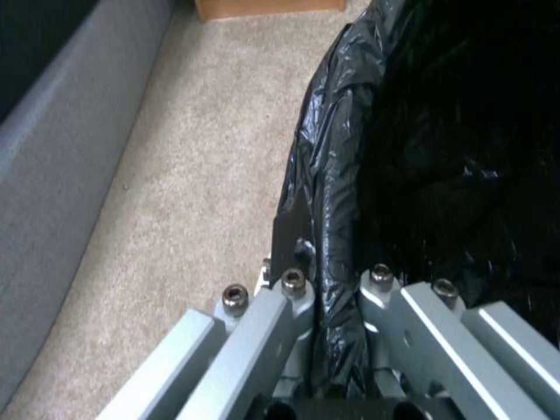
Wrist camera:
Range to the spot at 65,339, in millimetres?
I'd estimate 445mm.
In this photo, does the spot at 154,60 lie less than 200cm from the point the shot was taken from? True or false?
True.
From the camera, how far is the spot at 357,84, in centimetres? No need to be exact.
Roughly 13cm from the viewpoint.
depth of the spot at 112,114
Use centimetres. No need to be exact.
Somewhere near 57cm.
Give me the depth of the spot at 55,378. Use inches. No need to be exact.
Estimated at 17in.
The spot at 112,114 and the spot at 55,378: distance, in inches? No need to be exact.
roughly 14in
